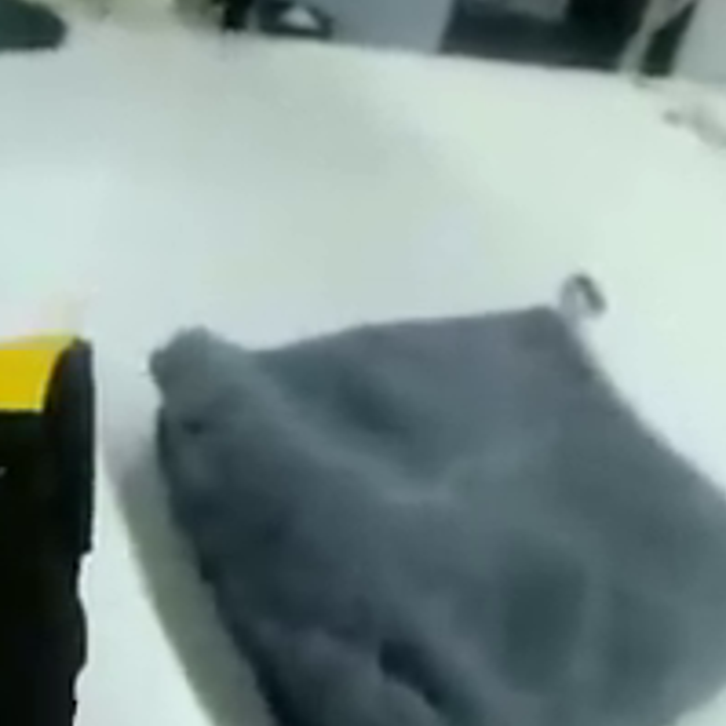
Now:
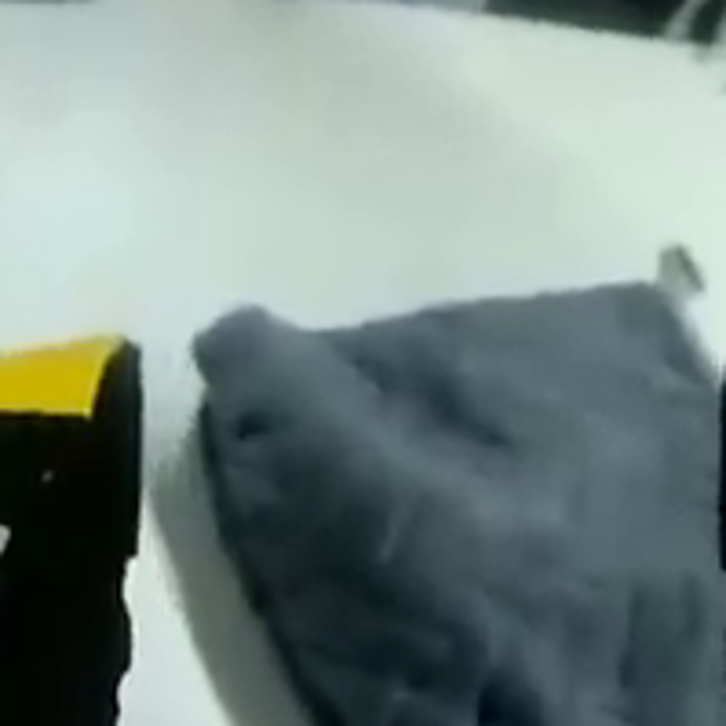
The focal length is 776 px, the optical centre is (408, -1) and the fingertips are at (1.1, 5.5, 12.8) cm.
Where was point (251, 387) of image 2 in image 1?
[199, 397]
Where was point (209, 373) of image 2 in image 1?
[164, 386]
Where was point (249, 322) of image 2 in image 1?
[199, 342]
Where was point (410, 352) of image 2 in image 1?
[337, 366]
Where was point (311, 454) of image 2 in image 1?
[249, 448]
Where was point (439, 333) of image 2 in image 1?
[363, 351]
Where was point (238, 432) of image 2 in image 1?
[188, 434]
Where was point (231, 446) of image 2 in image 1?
[182, 447]
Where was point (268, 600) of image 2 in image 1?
[214, 573]
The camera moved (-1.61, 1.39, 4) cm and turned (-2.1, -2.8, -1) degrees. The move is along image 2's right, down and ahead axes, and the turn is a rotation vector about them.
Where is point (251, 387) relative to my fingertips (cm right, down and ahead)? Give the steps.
Same point in image 1: (199, 397)
Lens distortion: too large to triangulate
Depth by eye ≈ 18.0 cm
Right of the camera ≈ -4.1 cm
Down from the camera ≈ 10.1 cm
Offset = (right, down, depth) - fingertips = (-4.1, 10.1, 18.0) - (1.1, 5.5, 12.8) = (-5.2, 4.6, 5.2) cm
Would closing now pinch that exact spot? no
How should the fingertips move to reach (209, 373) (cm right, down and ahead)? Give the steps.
Same point in image 1: (164, 386)
Lens distortion: too large to triangulate
Depth by eye ≈ 18.9 cm
Right of the camera ≈ -5.4 cm
Down from the camera ≈ 10.2 cm
Offset = (right, down, depth) - fingertips = (-5.4, 10.2, 18.9) - (1.1, 5.5, 12.8) = (-6.5, 4.7, 6.1) cm
Would closing now pinch that exact spot? no
